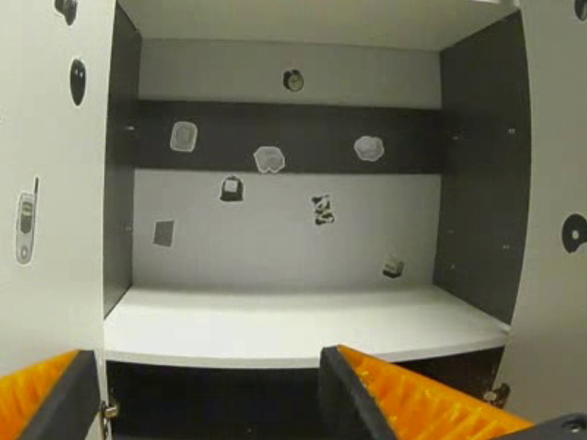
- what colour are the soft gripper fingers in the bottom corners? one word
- Orange
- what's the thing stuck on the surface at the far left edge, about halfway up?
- It's a sticker that looks like a grey handheld device with an antenna or thin tip sticking up.
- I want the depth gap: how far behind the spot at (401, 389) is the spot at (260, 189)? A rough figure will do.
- 0.58 m
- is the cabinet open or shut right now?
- open
